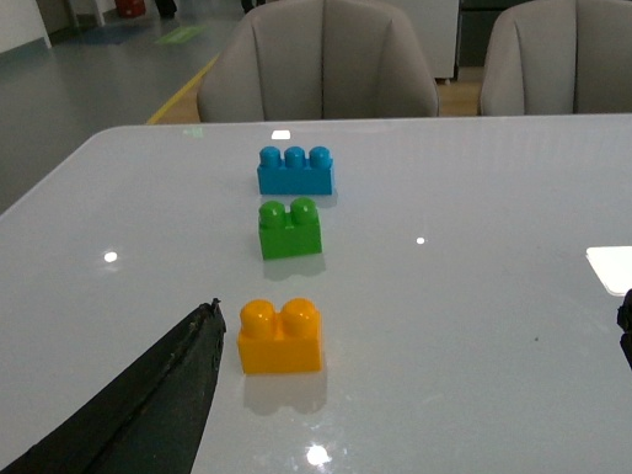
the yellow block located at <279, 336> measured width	6.4cm
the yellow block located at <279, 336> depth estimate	37.7cm
